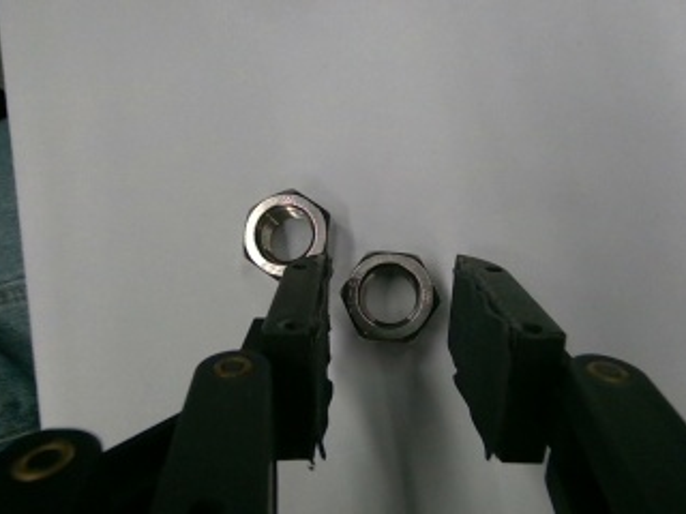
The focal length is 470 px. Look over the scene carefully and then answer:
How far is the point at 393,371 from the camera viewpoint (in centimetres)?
11.7

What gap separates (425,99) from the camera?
0.128 meters

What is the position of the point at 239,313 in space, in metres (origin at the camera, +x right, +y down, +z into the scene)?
(-0.028, 0.015, 0.124)

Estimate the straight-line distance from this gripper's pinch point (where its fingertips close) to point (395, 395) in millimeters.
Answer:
28

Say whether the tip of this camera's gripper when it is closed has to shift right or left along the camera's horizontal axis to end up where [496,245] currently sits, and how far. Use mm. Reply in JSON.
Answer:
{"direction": "right", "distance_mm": 30}

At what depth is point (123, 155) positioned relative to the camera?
13.7cm

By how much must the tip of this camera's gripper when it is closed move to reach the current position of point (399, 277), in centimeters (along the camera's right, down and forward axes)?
(0.5, -0.1, 0.8)

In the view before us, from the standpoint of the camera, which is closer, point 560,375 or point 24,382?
point 560,375

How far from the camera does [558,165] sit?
0.394ft

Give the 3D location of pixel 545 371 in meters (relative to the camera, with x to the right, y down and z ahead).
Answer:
(0.030, 0.017, 0.068)

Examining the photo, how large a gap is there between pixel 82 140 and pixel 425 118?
101 millimetres

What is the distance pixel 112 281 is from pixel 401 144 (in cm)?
8.9

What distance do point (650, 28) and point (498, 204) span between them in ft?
0.208

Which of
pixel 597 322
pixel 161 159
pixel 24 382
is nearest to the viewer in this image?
pixel 597 322

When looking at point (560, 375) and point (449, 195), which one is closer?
point (560, 375)

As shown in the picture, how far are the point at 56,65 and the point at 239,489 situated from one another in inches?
5.93

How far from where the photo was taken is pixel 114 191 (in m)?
0.135

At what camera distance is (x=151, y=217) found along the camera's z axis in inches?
5.20

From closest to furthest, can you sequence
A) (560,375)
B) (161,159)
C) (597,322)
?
(560,375), (597,322), (161,159)

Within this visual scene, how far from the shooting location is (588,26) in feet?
0.411

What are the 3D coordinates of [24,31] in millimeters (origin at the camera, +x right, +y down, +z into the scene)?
(-102, -72, 148)

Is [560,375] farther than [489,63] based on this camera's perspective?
No

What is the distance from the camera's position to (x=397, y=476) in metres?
0.113

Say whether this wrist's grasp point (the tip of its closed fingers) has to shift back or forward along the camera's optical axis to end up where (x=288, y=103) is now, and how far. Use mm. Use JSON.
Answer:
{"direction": "forward", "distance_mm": 20}

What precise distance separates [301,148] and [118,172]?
0.054 m

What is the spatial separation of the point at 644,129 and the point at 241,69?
4.37 inches

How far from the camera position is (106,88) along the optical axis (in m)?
0.141
